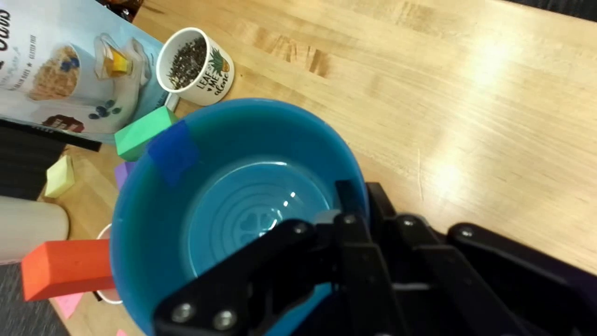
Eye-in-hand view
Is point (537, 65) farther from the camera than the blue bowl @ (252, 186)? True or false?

true

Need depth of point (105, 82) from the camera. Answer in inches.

15.1 in

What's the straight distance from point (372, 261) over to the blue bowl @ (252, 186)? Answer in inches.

5.0 in

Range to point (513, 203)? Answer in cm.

28.1 cm

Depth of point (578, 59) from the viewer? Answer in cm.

27.8 cm

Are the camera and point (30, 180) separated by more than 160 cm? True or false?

false

